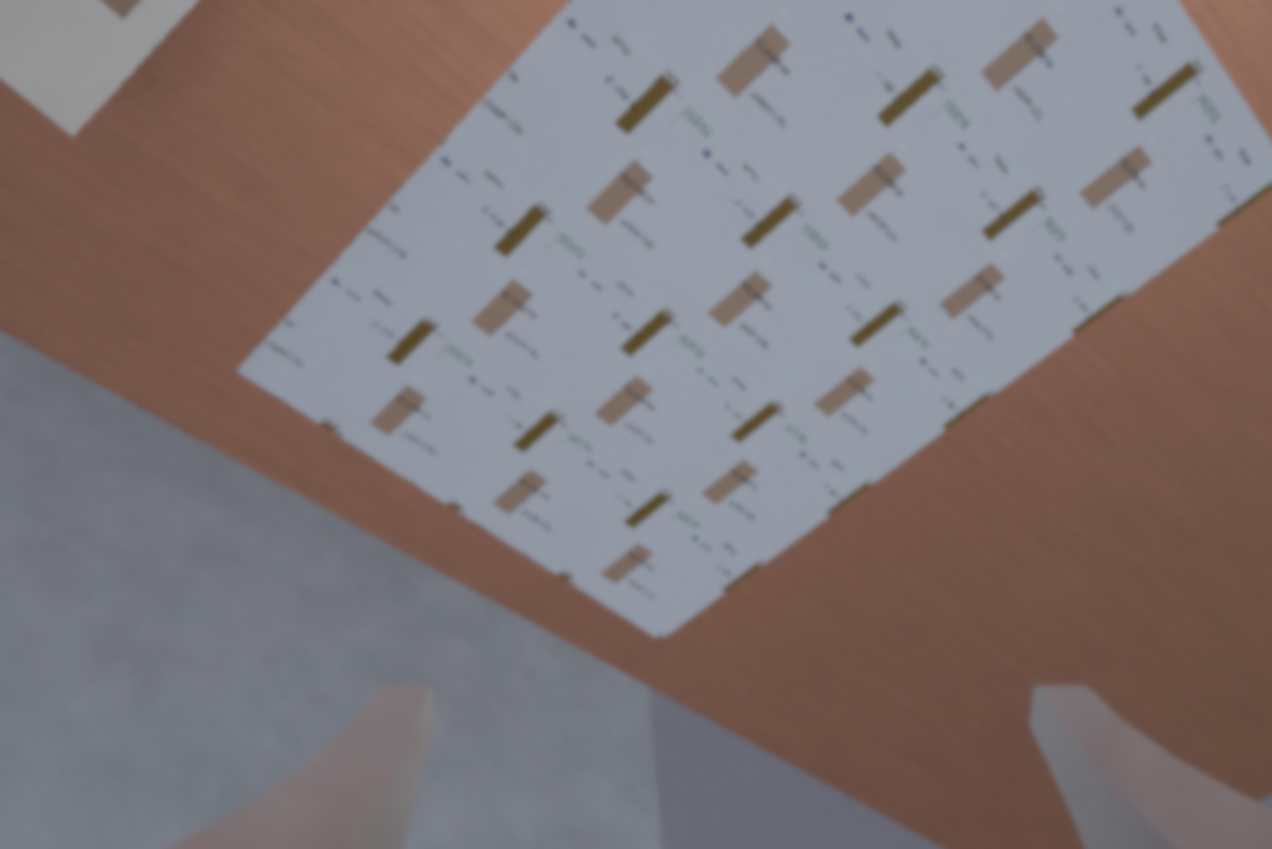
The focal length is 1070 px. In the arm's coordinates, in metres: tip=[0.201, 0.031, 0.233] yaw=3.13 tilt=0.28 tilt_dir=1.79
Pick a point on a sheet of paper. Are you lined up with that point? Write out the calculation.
Sheet of paper: at (781, 190)
Spot straight below the gripper: (624, 46)
Offset right in the picture ≈ 0.051 m
Offset up in the picture ≈ -0.047 m
Picture right, in the arm's axes = (cos(yaw), sin(yaw)) = (cos(3.13), sin(3.13)) = (-1.000, 0.012)
Picture up, in the arm's axes = (-sin(yaw), cos(yaw)) = (-0.012, -1.000)
Move = offset right * picture right + offset up * picture up = 0.051 * (-1.000, 0.012) + (-0.047) * (-0.012, -1.000) = (-0.050, 0.048) m
New position = tip + move = (0.201, 0.031) + (-0.050, 0.048) = (0.151, 0.079) m
Distance to move = sqrt((-0.050)^2 + 0.048^2) = 0.069 m
Lined up (within 0.02 m)? 0.069 >= 0.02, so no
